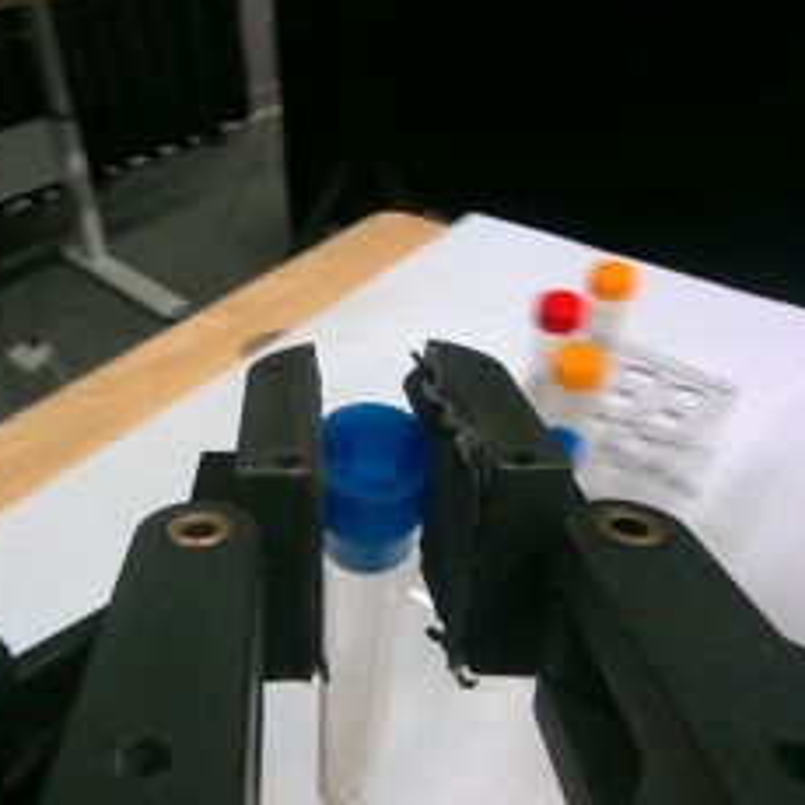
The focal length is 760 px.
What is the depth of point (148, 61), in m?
2.34
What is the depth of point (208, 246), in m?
2.02
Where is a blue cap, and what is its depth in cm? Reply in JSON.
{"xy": [372, 432], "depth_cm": 9.0}
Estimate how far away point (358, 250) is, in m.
0.69
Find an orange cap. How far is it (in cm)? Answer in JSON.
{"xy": [579, 358], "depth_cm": 30.6}
